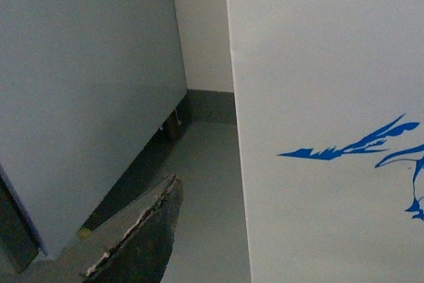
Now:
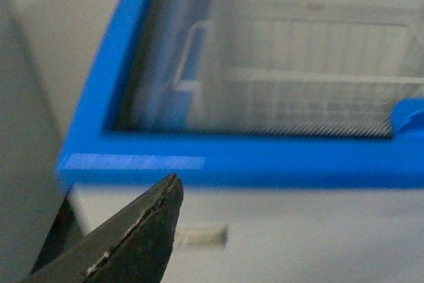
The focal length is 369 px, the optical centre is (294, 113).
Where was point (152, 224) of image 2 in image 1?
on the gripper
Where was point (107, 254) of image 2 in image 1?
on the gripper
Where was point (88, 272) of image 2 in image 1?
on the gripper
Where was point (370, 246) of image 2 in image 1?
out of view
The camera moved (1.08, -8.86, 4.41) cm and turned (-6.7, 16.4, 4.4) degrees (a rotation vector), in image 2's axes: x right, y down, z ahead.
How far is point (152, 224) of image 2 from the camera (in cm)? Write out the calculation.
Same point in image 1: it moves with the camera, so can't triangulate
Depth by eye: about 8.2 cm
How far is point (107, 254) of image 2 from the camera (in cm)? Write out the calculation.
Same point in image 1: it moves with the camera, so can't triangulate
Depth by eye: about 6.8 cm
